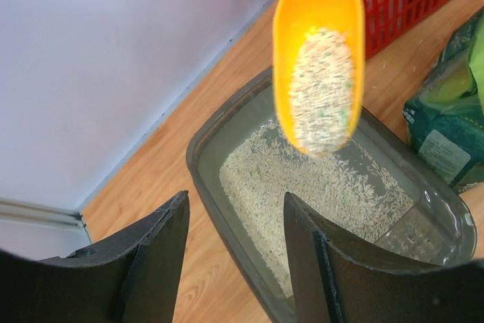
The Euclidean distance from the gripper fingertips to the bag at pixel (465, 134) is 27.3 cm.
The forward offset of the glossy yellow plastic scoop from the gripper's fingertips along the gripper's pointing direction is 12.4 cm.
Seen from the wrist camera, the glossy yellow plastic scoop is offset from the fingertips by 4.4 cm to the right.
